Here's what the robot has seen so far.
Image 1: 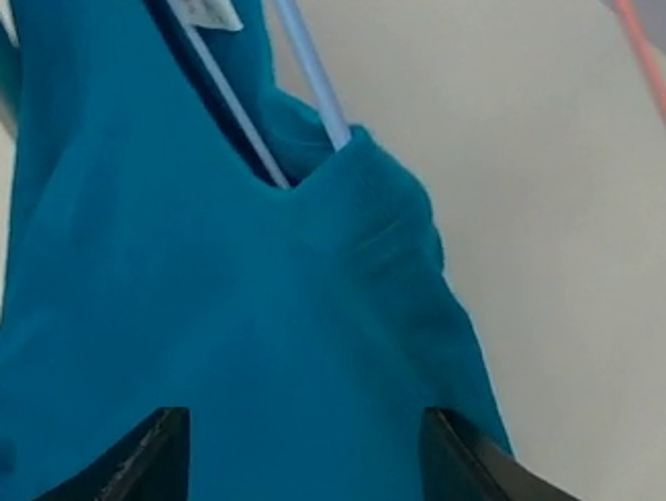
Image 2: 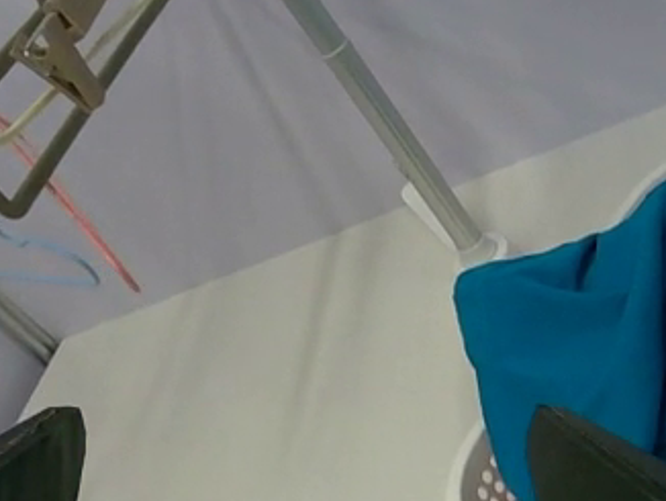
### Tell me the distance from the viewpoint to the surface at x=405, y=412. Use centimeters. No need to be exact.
Its depth is about 66 centimeters.

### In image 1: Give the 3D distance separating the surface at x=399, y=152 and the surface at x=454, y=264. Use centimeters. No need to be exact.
Just about 9 centimeters.

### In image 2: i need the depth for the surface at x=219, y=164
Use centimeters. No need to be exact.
Close to 91 centimeters.

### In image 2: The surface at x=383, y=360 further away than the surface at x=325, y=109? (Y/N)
N.

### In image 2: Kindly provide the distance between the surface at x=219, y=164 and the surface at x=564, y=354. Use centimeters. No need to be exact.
My estimate is 58 centimeters.

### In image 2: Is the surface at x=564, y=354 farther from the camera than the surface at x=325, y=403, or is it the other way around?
The surface at x=325, y=403, by depth.

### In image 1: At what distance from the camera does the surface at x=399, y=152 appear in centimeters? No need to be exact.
That's 55 centimeters.

